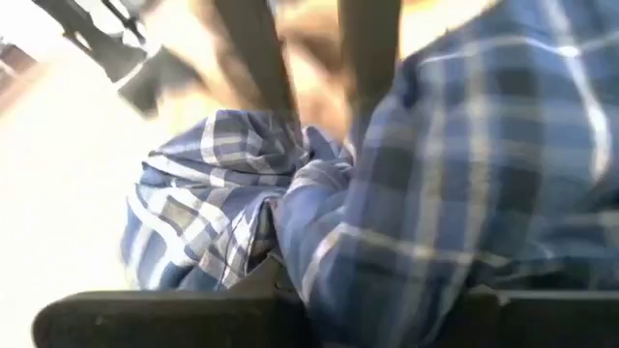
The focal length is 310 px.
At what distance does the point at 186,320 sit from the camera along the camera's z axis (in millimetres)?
35

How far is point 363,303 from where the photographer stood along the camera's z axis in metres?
0.064

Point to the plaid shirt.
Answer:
(464, 193)

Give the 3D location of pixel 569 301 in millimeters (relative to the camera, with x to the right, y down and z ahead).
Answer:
(30, 14, 36)

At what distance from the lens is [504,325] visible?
3.9cm

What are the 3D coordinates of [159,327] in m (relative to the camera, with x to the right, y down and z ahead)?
(-0.017, 0.017, 0.035)

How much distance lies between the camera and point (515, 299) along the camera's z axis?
0.121ft

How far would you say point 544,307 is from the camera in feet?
0.117

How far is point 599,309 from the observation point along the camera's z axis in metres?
0.036

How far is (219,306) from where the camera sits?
0.035m

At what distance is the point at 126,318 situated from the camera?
0.113 feet
